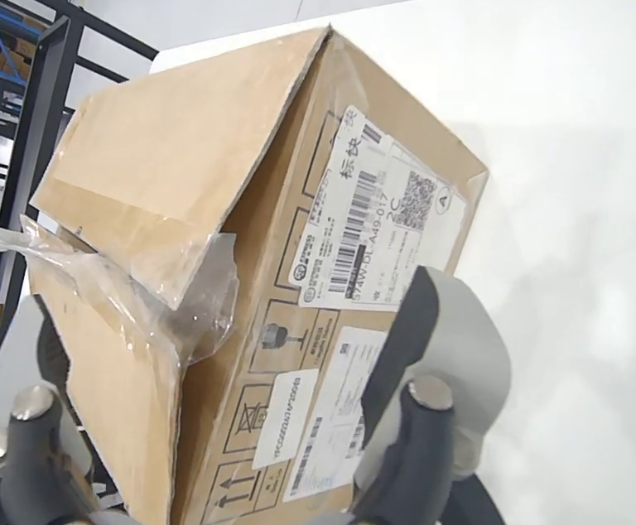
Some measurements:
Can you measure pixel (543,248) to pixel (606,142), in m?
The distance is about 0.064 m.
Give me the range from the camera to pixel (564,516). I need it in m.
Roughly 0.215 m from the viewpoint.
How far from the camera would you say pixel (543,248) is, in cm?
Estimated at 24.2 cm.
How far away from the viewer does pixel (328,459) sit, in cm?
Somewhere near 22.2 cm.
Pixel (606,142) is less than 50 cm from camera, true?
yes
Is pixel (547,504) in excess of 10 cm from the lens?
yes
